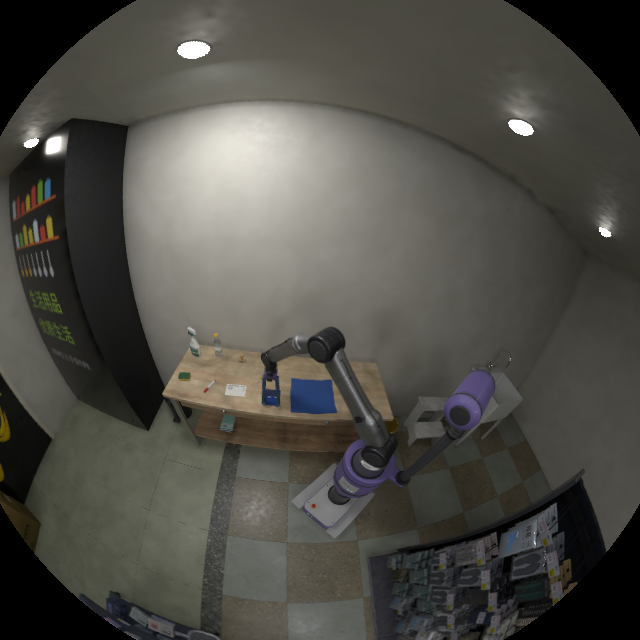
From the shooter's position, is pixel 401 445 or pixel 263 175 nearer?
pixel 263 175

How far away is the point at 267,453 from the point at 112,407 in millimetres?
1779

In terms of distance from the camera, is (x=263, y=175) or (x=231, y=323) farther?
(x=231, y=323)

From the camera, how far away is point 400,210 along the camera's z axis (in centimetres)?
129.1

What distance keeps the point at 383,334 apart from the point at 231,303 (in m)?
1.252

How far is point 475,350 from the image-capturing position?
1990mm

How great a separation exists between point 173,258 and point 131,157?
0.945m

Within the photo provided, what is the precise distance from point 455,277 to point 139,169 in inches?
102.71

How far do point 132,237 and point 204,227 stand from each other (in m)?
0.711

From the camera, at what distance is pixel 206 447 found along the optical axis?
1.766 metres

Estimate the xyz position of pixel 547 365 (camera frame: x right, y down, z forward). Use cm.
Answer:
(336.5, 67.3, 200.1)

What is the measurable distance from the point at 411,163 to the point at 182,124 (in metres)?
1.568

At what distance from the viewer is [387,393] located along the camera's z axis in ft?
7.323

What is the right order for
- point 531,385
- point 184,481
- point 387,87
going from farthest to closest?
point 531,385, point 184,481, point 387,87

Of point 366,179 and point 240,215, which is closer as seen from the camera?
point 366,179

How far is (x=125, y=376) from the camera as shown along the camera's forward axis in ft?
4.624

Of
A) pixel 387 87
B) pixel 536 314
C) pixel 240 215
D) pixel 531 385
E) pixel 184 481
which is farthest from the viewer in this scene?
pixel 531 385

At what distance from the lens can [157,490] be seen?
1205 millimetres

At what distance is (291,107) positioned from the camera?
910mm

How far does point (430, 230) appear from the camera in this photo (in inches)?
53.49

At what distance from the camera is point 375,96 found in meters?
0.700

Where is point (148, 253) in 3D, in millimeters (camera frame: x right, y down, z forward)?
(-1353, -525, 1336)

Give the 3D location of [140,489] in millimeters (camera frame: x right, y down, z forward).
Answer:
(-1658, 1566, 1133)
